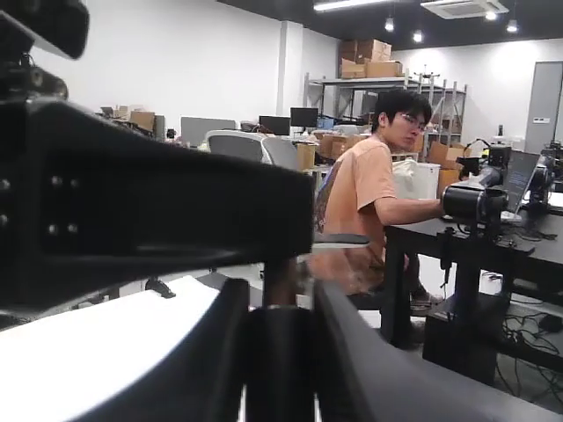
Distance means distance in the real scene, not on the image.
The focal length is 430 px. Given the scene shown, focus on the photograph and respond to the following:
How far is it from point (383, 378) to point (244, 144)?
239.5 cm

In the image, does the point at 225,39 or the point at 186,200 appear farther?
the point at 225,39

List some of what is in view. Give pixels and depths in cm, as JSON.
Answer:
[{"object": "brown stub", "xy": [279, 280], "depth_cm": 11.5}, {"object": "sleeve", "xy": [376, 172], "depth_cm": 147.6}]

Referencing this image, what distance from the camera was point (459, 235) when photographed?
4.170 feet

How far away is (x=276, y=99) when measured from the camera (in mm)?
5200

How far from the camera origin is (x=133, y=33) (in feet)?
13.25

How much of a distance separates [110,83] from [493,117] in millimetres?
4320

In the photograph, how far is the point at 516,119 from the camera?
5167 mm

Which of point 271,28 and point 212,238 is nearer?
point 212,238

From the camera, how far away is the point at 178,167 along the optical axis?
11.5 centimetres

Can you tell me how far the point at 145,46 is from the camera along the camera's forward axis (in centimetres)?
412.8

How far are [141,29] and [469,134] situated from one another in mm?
3953

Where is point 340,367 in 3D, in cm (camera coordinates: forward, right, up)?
(8.0, 1.1, -3.2)

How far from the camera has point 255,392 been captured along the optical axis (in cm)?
10.2

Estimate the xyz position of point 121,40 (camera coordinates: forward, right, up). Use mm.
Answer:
(3975, -1466, 1377)

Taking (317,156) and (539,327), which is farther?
(317,156)

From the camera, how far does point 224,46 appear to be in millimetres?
4689

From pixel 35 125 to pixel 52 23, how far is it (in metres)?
0.09
